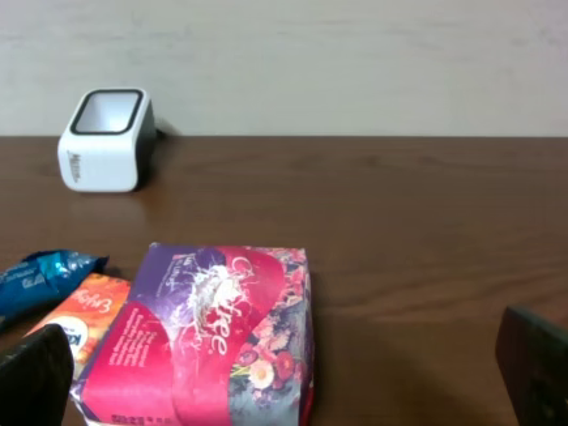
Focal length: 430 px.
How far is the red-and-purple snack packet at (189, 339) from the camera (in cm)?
24.1
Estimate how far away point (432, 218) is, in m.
0.427
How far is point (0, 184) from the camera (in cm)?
50.2
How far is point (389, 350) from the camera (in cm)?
29.2
